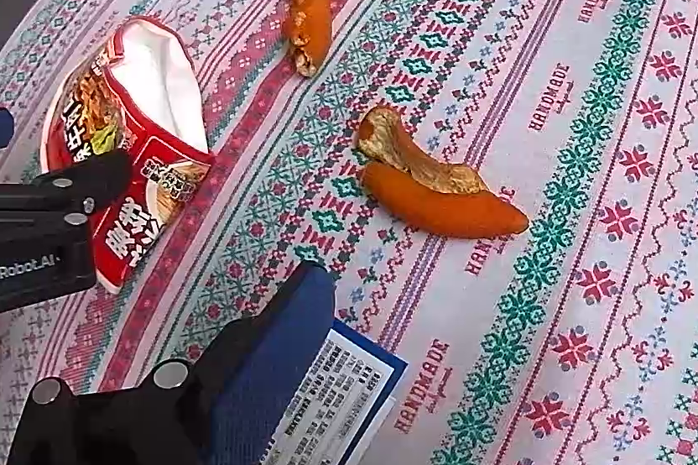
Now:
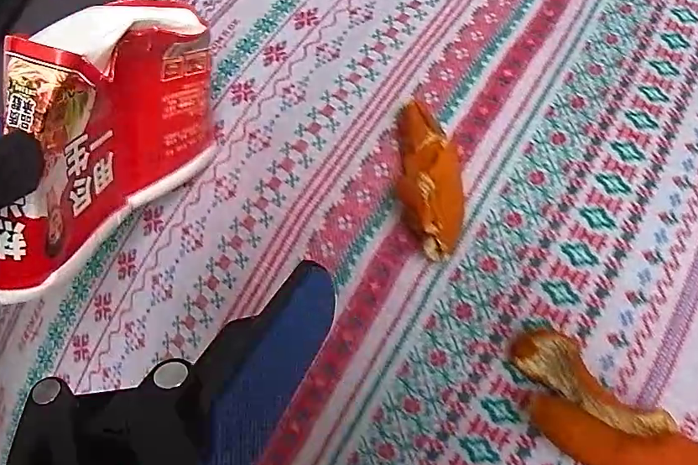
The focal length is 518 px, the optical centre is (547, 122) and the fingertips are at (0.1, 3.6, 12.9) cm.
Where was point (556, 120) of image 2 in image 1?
out of view
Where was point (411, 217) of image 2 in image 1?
[291, 50]
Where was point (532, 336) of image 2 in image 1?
[368, 115]
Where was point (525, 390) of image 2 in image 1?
[366, 168]
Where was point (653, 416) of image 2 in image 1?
[465, 177]
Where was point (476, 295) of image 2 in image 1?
[335, 99]
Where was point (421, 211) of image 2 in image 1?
[295, 38]
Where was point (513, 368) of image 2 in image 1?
[359, 153]
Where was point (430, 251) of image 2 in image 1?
[300, 66]
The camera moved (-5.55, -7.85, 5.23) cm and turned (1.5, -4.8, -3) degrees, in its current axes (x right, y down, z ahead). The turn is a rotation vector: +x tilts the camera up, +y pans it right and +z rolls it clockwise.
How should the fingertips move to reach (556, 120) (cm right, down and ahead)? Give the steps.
Match in image 1: out of view, so can't triangulate
Depth ≈ 24.0 cm
Right of the camera = (x - centre x) × depth / focal length = (556 - 547) × 24.0 / 518 = 0.4 cm
Down from the camera = (y - centre y) × depth / focal length = (120 - 122) × 24.0 / 518 = -0.1 cm
From the fingertips = (right, down, depth) - fingertips = (0.4, -0.1, 24.0) - (0.1, 3.6, 12.9) = (0.3, -3.7, 11.1) cm
If I closed now, would that point be between the fingertips? no
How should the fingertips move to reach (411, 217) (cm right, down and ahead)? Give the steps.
Match in image 1: (291, 50)
Lens distortion: too large to triangulate
Depth ≈ 20.0 cm
Right of the camera ≈ -5.4 cm
Down from the camera ≈ 3.8 cm
From the fingertips = (right, down, depth) - fingertips = (-5.4, 3.8, 20.0) - (0.1, 3.6, 12.9) = (-5.5, 0.2, 7.1) cm
If I closed now, would that point be between the fingertips? no
